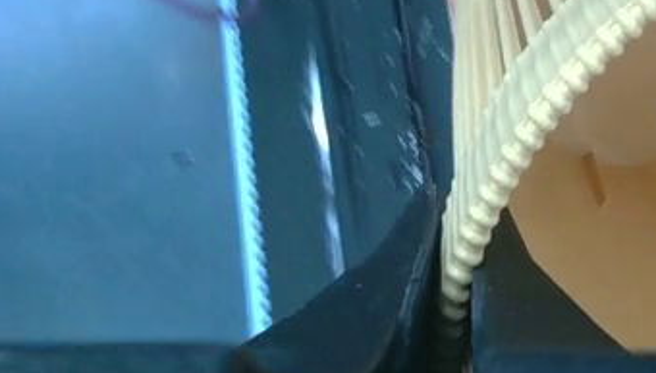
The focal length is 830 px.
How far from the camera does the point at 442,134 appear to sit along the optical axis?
547 millimetres

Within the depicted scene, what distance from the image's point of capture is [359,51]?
0.57 meters

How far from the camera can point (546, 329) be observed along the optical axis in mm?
82

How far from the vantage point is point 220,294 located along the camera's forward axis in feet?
1.95

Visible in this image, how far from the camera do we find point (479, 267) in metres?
0.10

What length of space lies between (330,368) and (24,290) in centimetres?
62.4

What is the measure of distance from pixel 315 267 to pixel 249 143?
99 mm

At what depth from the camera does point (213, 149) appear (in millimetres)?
608

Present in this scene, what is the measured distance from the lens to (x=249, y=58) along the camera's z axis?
1.976 feet

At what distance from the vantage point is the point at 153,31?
0.64 meters

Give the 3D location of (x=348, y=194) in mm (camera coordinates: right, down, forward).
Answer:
(16, 4, 564)

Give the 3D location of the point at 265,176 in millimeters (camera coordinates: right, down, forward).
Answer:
(-39, -8, 589)

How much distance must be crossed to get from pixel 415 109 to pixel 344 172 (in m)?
0.06

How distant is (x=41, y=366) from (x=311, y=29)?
0.56 meters

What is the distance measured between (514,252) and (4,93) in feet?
2.11

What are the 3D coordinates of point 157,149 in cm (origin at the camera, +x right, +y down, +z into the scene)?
(-11.7, -2.8, 62.6)

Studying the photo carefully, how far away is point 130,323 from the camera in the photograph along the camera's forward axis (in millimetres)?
620
